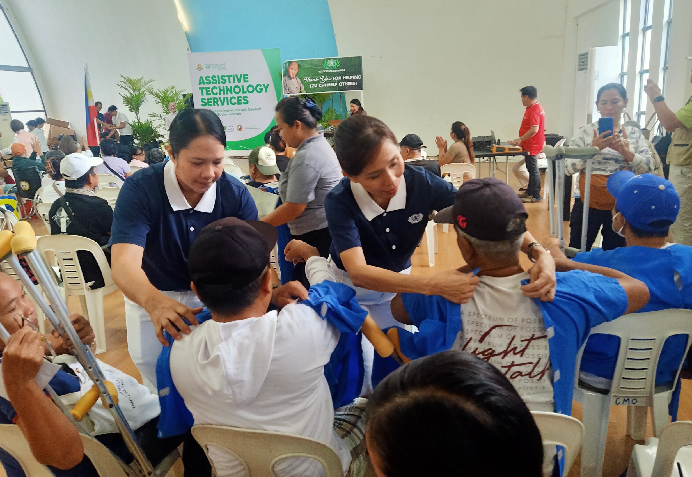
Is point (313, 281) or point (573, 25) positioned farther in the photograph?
point (573, 25)

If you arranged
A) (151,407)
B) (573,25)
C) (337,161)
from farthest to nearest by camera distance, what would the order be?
(573,25) → (337,161) → (151,407)

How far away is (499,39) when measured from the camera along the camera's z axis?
29.7 feet

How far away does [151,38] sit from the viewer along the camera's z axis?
35.2 ft

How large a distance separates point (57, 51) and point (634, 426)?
48.4 feet

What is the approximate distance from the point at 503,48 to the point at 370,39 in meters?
2.85

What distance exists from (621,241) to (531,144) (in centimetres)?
413

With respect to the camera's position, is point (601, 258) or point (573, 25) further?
point (573, 25)

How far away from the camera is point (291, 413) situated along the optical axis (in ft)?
3.37

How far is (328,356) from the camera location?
1091mm

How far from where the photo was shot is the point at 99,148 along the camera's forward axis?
8.93 metres

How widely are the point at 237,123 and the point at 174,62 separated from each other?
378cm

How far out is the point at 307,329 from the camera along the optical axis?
3.40ft

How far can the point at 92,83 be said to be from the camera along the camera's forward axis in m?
11.8

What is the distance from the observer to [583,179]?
286 centimetres

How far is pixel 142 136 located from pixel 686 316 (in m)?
9.62

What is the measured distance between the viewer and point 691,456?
101 cm

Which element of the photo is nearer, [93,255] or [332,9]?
[93,255]

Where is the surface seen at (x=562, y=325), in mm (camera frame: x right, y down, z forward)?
(547, 221, 1104)

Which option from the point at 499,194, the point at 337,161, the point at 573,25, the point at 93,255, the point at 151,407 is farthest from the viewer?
the point at 573,25

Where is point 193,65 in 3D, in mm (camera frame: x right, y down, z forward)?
(-2863, -3249, 8219)

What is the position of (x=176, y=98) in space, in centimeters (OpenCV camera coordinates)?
(-380, -314, 983)

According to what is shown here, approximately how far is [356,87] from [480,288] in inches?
341
